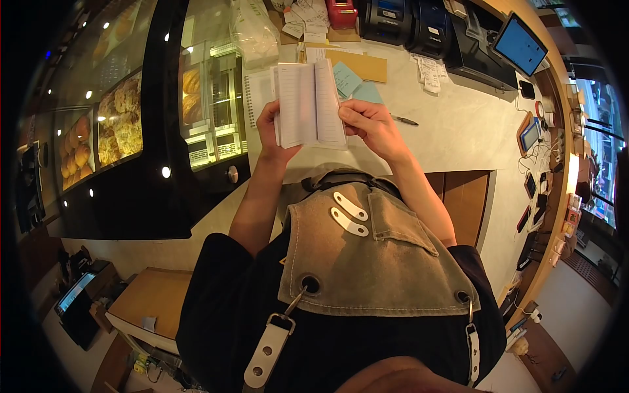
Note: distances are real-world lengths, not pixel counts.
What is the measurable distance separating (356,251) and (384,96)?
42.0cm

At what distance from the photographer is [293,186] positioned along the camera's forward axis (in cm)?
51.6

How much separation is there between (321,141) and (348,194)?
0.386 feet

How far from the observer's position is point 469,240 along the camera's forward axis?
0.769 m

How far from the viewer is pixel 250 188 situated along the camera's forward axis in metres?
0.374

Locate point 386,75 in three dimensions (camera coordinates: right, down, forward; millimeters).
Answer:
(169, -326, 445)

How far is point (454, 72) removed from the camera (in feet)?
1.405

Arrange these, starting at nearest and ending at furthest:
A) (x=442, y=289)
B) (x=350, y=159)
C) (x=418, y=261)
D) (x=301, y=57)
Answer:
(x=442, y=289) → (x=418, y=261) → (x=301, y=57) → (x=350, y=159)

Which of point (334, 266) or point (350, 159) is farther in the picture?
point (350, 159)

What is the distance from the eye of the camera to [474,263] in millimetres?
276

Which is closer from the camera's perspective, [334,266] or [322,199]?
[334,266]

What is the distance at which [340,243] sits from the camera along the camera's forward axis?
0.242m

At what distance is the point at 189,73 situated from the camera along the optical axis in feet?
1.443

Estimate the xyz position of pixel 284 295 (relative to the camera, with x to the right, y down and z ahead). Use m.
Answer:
(-0.034, 0.089, 0.166)

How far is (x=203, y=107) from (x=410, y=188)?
0.475 m

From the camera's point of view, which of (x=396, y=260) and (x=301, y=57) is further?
(x=301, y=57)

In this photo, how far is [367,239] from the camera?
0.258 m

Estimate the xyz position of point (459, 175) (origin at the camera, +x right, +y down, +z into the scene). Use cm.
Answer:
(74.9, -12.2, 91.7)

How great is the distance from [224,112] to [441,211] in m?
0.657

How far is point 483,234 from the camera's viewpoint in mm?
657

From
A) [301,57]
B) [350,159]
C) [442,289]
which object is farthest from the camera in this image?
[350,159]

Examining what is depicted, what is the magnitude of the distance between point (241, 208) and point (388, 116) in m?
0.316

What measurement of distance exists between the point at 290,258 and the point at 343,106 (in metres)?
0.234
